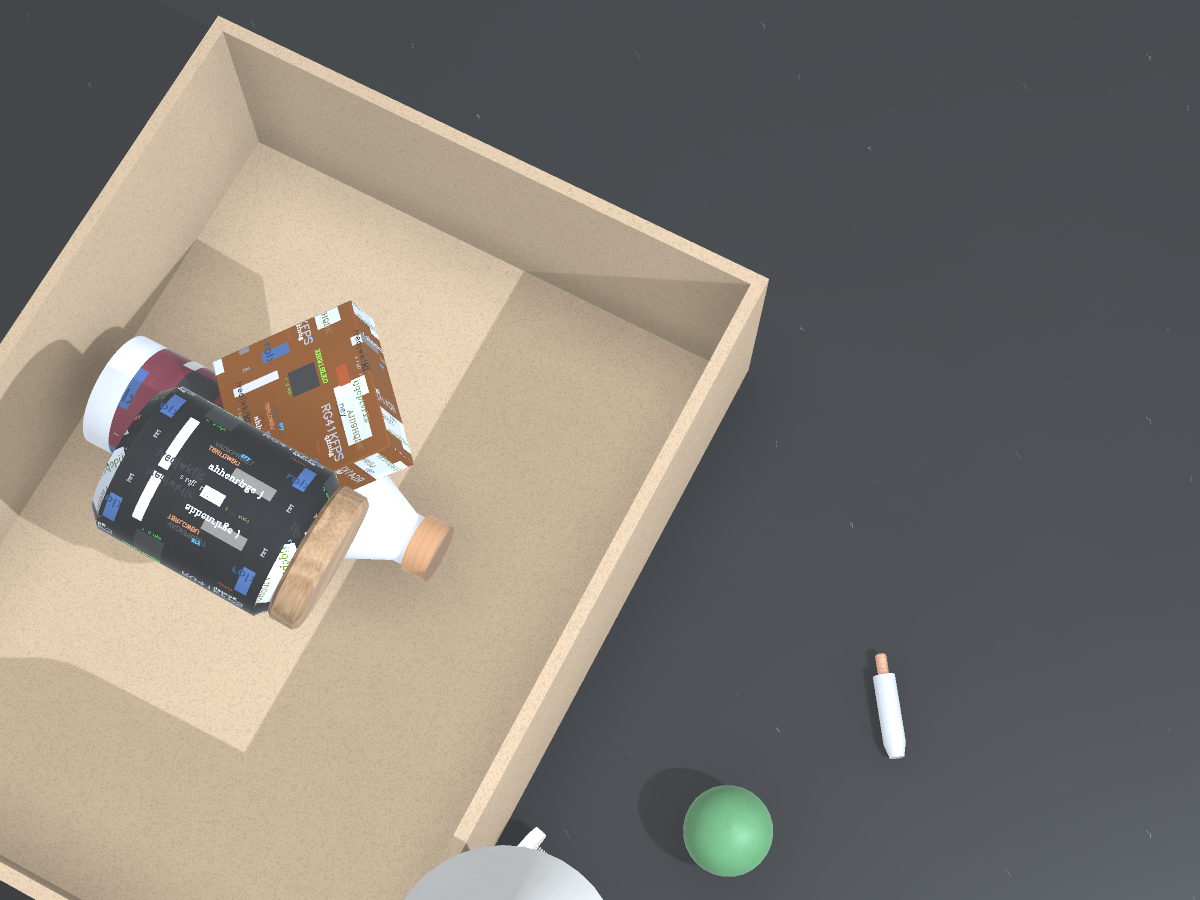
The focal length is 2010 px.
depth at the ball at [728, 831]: 93.6cm
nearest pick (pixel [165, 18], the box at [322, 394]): The box at [322, 394]
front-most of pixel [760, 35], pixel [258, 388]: Pixel [258, 388]
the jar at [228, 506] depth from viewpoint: 86.5cm
